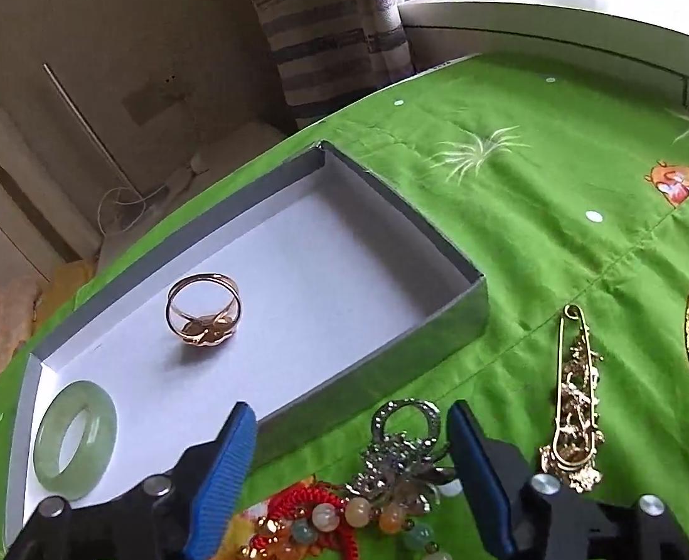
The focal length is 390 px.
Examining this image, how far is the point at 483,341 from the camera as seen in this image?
146mm

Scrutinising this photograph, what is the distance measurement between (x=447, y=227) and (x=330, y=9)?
0.603 meters

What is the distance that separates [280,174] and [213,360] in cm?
13.2

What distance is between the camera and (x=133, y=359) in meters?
0.219

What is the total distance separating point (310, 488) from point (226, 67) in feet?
3.277

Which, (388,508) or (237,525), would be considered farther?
(237,525)

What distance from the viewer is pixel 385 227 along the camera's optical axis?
210mm

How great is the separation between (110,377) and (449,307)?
21.8 cm

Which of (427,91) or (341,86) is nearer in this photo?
(427,91)

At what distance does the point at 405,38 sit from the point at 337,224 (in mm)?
391

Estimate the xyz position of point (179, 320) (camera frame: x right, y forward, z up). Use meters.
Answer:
(-0.103, 0.226, -0.024)

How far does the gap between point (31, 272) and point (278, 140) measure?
766 mm

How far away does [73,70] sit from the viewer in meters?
0.663

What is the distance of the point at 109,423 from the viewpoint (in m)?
0.185

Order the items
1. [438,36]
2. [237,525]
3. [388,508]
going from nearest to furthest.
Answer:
[388,508]
[237,525]
[438,36]

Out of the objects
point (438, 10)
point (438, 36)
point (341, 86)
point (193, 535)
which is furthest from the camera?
point (341, 86)

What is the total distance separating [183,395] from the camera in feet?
0.605

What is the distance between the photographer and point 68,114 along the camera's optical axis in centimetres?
70.8

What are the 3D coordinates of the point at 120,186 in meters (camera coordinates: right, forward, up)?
(-0.565, 0.845, 0.249)

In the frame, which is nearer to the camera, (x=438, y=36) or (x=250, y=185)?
(x=250, y=185)

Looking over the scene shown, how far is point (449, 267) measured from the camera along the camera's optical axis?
0.503 ft

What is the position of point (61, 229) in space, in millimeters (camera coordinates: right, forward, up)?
(-736, 805, 149)

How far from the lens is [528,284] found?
15.5 centimetres
